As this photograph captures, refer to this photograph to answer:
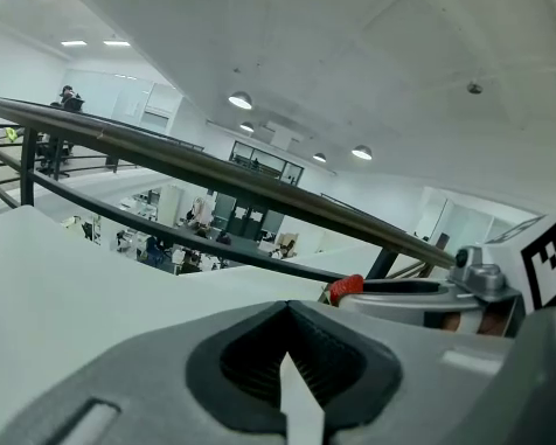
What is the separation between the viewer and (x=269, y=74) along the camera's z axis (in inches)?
145.29

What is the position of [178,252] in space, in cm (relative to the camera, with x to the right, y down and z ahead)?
(-268.9, 82.6, 441.5)

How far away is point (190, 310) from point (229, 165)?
1.058ft

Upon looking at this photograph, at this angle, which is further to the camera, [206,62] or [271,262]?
[206,62]

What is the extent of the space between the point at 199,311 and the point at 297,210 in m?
0.33

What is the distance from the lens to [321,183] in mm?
8424

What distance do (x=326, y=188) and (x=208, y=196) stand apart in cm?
567.6

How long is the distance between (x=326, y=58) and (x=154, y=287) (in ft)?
14.23

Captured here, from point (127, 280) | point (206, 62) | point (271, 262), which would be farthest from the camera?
point (206, 62)

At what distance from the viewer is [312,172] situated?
26.981 ft

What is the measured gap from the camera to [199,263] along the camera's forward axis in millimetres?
4579

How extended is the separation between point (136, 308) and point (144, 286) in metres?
0.06

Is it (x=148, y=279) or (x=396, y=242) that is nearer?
(x=148, y=279)

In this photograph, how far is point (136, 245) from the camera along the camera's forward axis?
410.8 centimetres

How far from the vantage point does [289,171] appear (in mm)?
8197

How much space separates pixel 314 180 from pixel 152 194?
7.92 metres

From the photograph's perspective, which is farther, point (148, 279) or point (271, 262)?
point (271, 262)

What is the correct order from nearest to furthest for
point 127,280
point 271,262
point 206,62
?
point 127,280
point 271,262
point 206,62

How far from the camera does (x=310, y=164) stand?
812.6 centimetres

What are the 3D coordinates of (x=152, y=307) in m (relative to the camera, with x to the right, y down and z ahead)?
(-0.222, 0.151, 0.261)

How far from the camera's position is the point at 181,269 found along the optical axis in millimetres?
4287

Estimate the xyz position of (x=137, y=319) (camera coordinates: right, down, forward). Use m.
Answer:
(-0.230, 0.159, 0.226)

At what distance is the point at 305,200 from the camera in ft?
1.49
